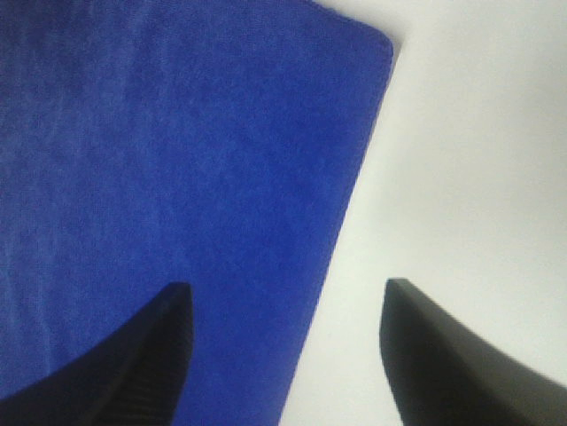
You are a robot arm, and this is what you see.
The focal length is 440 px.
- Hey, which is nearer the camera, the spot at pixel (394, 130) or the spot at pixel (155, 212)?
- the spot at pixel (394, 130)
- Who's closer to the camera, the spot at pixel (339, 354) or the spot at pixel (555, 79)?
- the spot at pixel (555, 79)
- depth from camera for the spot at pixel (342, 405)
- approx. 246 millimetres
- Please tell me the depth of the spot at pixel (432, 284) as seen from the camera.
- approx. 224 millimetres
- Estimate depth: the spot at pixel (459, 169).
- approx. 215 millimetres
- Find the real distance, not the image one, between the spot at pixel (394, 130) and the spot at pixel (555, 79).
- approx. 71 millimetres
